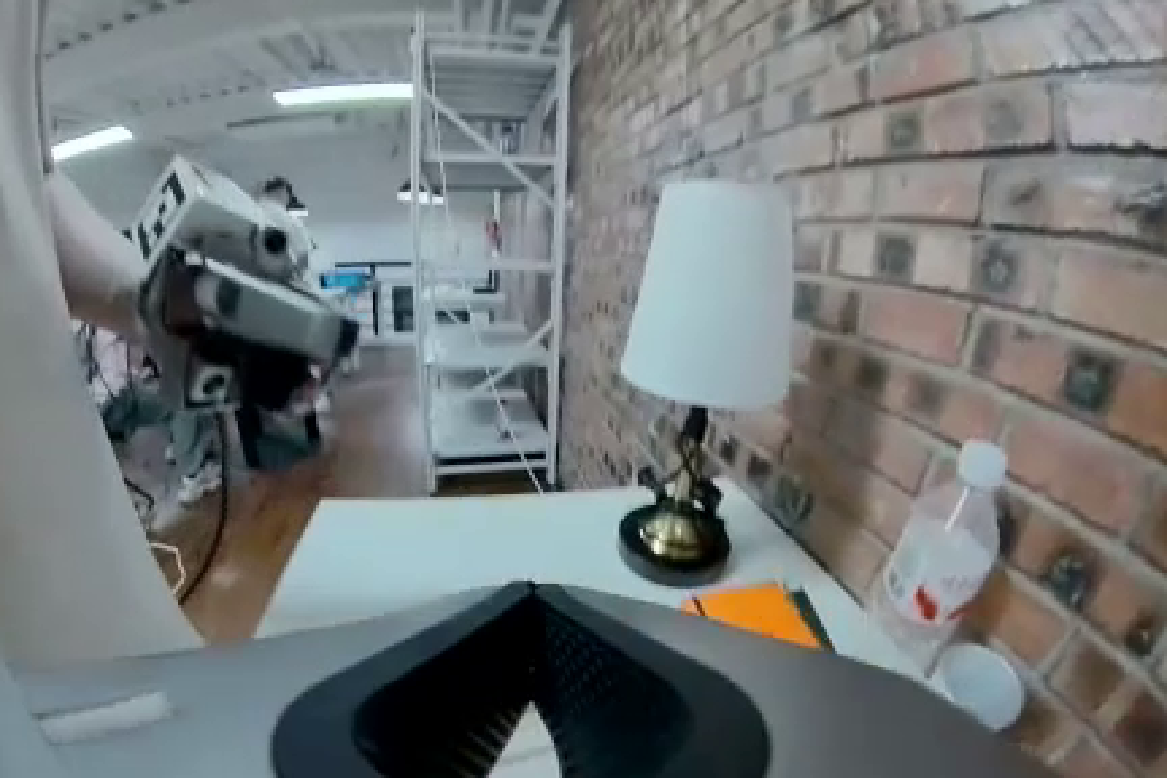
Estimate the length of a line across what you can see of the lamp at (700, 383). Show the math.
Real size ≈ 13.7 cm
Opposite edges: (627, 380), (786, 387)
Size in the image = √((786 - 627)² + (387 - 380)²) = 159 px
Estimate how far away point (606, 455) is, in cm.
120.5
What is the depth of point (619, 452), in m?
1.094
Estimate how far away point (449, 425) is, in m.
2.066
